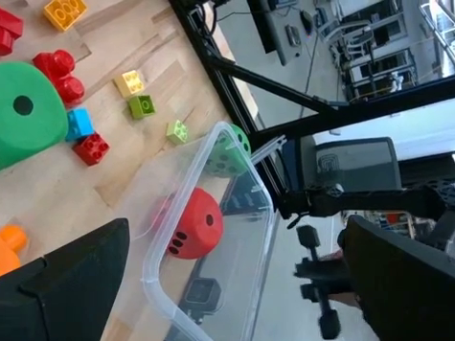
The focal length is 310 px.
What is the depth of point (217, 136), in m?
0.39
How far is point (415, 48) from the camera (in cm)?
472.5
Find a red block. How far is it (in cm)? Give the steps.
Pixel: (92, 147)
Opposite edges: (81, 158), (102, 139)
Span in the image = sqrt((102 - 81)**2 + (158 - 139)**2) = 28 px
Actual span ~ 3.6 cm
Distance = focal length * actual span / span in the image = 310 * 3.6 / 28 = 39.9 cm
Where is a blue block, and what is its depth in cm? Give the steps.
Pixel: (79, 121)
Opposite edges: (79, 108), (79, 138)
Span in the image = 138 - 108 = 30 px
Actual span ~ 3.5 cm
Distance = focal length * actual span / span in the image = 310 * 3.5 / 30 = 36.2 cm
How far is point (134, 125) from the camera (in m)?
0.48
